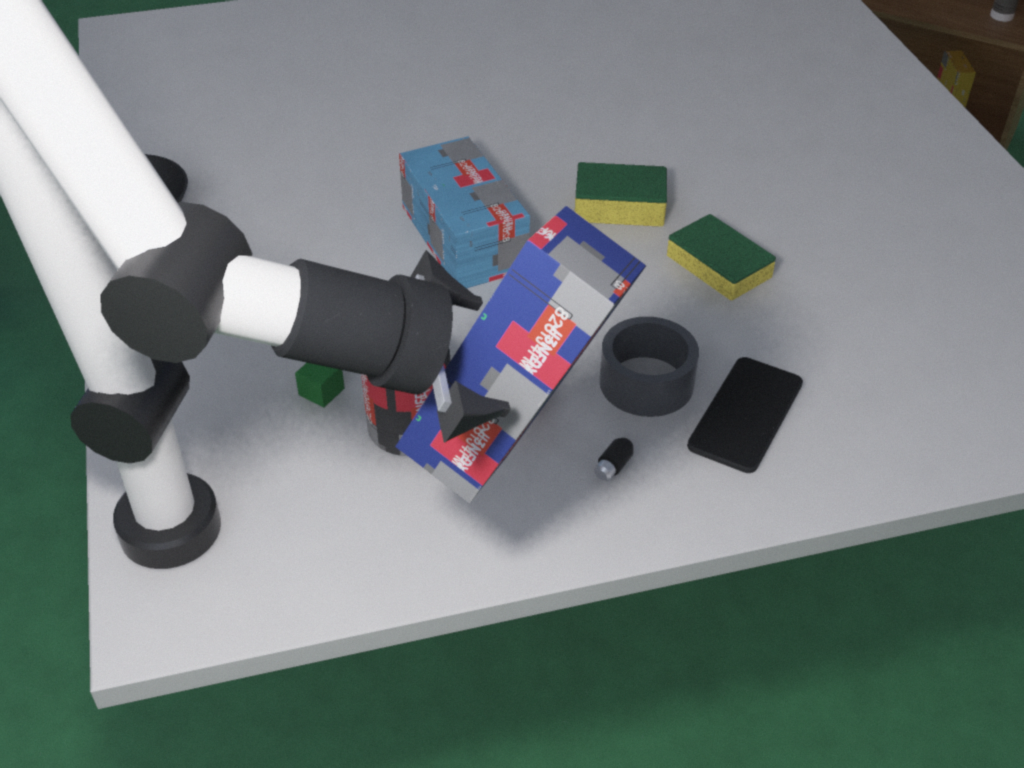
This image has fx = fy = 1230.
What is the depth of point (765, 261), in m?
1.35
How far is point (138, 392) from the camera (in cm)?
96.3
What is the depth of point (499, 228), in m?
1.32
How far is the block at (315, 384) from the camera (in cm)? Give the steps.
Physical size ≈ 4.6 cm
Edges: (296, 381), (341, 390)
Apparent size = √((341 − 296)² + (390 − 381)²) = 46 px
Distance from the camera = focal length × physical size / apparent size = 1230 × 4.6 / 46 = 123.0 cm
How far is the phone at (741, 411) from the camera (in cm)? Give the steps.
Physical size ≈ 7.1 cm
Edges: (714, 397), (777, 431)
Apparent size = √((777 − 714)² + (431 − 397)²) = 72 px
Distance from the camera = focal length × physical size / apparent size = 1230 × 7.1 / 72 = 121.3 cm
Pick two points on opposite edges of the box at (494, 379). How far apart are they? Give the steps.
Physical size ≈ 22.0 cm
Edges: (428, 470), (601, 233)
Apparent size = √((601 − 428)² + (470 − 233)²) = 293 px
